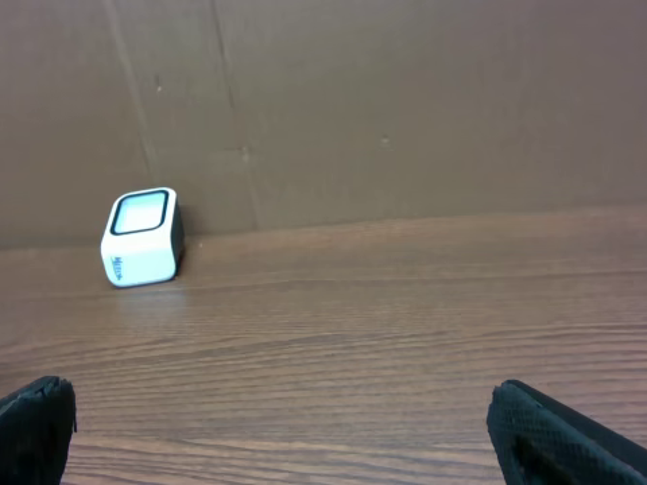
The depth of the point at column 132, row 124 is 60.4 centimeters.
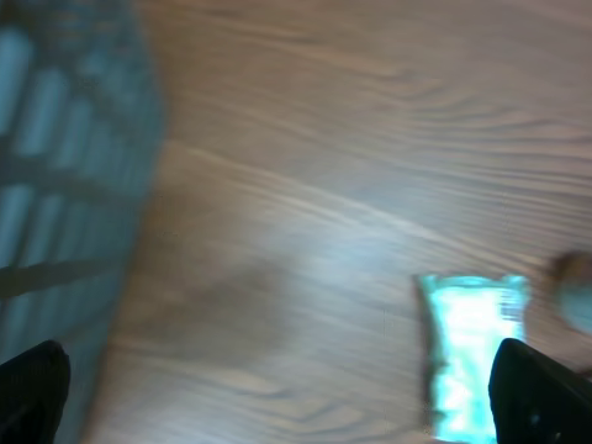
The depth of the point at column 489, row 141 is 35.3 centimeters.
